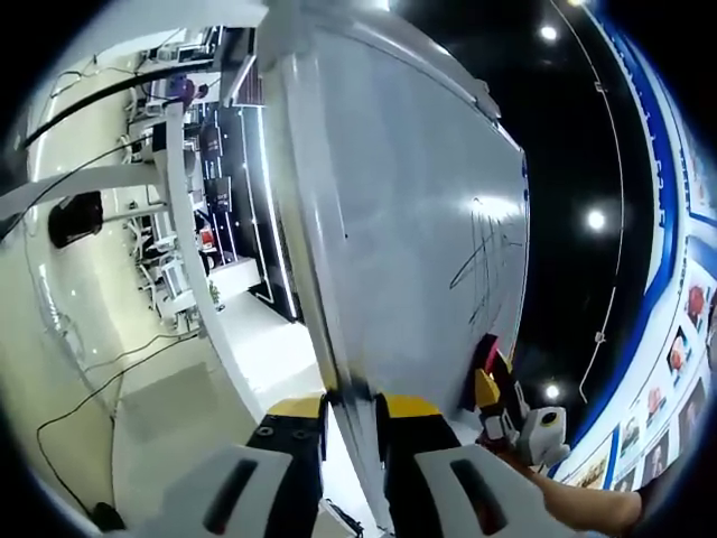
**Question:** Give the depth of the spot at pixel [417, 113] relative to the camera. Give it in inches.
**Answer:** Depth: 4.0 in.

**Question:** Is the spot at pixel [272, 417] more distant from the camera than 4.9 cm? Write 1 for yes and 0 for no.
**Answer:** 1

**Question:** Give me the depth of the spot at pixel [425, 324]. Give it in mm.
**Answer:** Estimated at 129 mm.

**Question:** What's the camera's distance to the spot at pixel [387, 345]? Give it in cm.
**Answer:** About 10.7 cm from the camera.

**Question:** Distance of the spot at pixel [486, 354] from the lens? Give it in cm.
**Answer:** I'd say 23.7 cm.

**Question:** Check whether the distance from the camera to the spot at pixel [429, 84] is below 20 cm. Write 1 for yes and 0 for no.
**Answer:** 1

